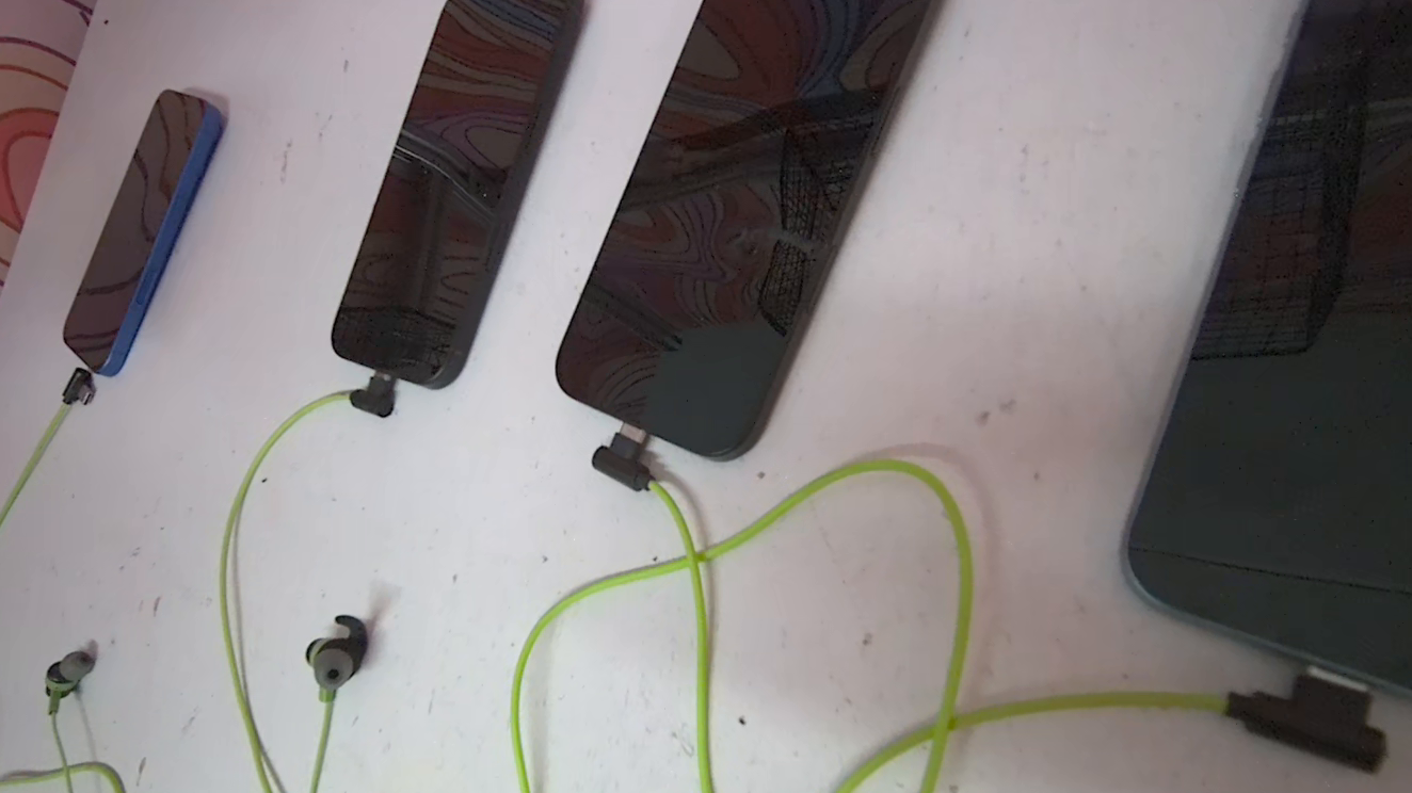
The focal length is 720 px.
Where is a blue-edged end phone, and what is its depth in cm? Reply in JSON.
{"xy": [179, 135], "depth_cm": 38.7}
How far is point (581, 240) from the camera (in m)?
0.243
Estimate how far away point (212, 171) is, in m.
0.384
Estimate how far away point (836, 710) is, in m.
0.170
